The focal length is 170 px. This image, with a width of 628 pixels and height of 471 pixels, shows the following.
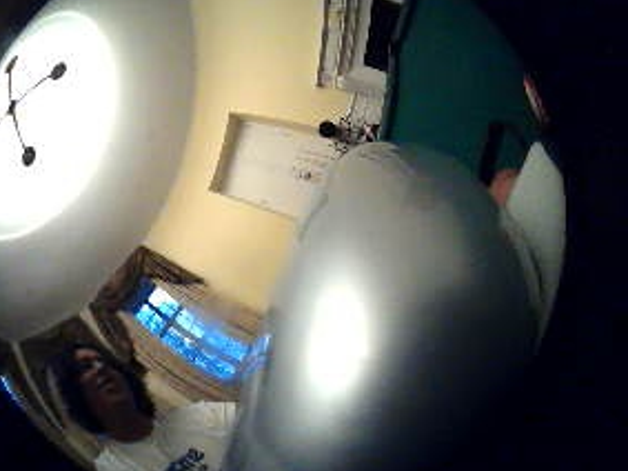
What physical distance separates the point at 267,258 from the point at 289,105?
97.68 inches

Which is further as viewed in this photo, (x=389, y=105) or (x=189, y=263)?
(x=189, y=263)

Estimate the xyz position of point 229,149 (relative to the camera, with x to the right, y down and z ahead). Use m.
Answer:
(-1.528, -1.626, 2.719)

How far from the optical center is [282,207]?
2.860 metres

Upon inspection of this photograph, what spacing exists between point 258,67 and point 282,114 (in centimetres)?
113.8

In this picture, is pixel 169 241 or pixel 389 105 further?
pixel 169 241

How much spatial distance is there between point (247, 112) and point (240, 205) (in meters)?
1.645

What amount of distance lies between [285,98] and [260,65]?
3.003ft

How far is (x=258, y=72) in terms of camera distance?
2.092 m

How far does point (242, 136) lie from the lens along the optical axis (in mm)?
2692

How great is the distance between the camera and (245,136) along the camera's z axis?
2.690m

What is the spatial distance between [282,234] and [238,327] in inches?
58.74

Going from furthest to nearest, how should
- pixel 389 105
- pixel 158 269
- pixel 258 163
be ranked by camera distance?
1. pixel 258 163
2. pixel 158 269
3. pixel 389 105

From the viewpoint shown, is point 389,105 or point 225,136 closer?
point 389,105

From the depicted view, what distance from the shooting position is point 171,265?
214.3 centimetres

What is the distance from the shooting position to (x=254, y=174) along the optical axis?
279.4 centimetres

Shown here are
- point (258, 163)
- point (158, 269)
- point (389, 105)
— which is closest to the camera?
point (389, 105)

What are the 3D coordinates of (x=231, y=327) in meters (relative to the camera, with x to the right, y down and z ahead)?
(-0.998, 1.241, 1.924)

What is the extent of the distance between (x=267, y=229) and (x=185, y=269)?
1.524 m

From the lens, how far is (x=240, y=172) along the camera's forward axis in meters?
2.788

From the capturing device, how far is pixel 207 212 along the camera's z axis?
2.552 m

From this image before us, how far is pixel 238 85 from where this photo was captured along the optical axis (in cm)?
217.1

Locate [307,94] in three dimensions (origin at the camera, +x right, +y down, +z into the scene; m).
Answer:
(0.017, -2.221, 2.218)
